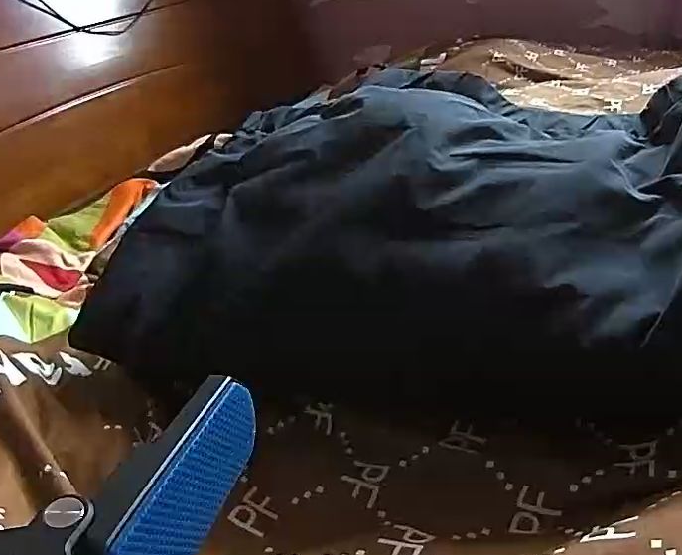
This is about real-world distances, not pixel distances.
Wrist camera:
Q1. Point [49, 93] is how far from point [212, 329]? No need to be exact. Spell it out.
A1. Thirty-two inches

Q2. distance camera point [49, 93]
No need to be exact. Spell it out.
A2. Thirty-nine inches

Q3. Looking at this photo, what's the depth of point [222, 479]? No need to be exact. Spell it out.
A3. Four inches

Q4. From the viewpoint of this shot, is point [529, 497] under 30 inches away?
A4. Yep

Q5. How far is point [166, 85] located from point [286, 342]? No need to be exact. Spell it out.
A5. Forty inches

